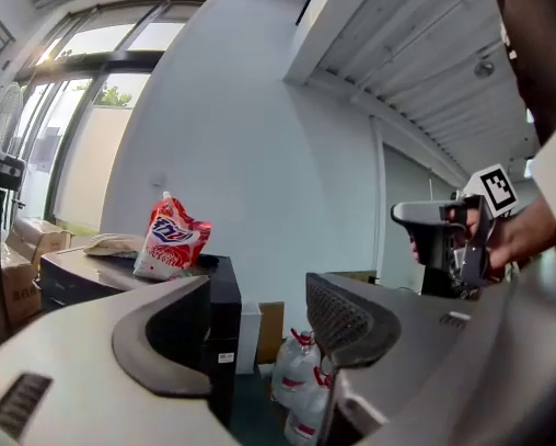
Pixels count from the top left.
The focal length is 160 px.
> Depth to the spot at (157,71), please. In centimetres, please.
Roughly 82.4 cm.
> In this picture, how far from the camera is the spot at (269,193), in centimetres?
Roughly 118.7 cm from the viewpoint.
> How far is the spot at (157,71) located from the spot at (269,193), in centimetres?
Around 145.3 cm, point to point.
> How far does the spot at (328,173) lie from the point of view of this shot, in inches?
54.1 in, roughly.
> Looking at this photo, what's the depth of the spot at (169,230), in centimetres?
Somewhere near 43.4 cm.
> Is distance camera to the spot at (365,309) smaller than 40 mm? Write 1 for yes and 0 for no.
0
